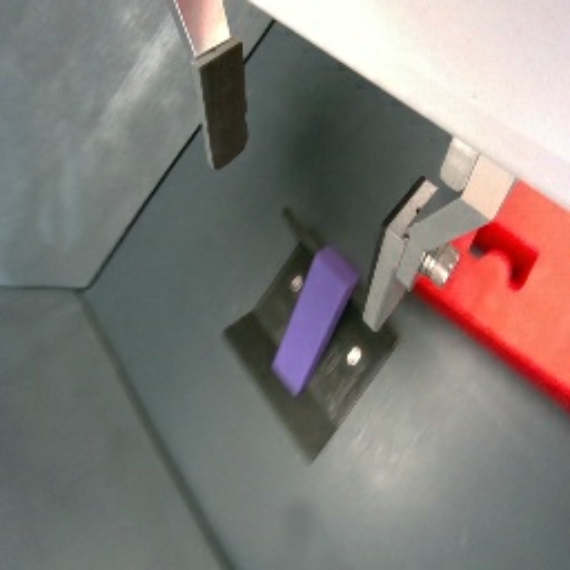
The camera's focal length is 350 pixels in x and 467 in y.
Q: Is it more than 0.2 m from the camera to the point at (495, 506)?
A: yep
Q: Is it more than 1 m from the camera to the point at (130, 361)?
A: nope
Q: Is it more than 0.6 m from the camera to the point at (41, 168)?
A: nope
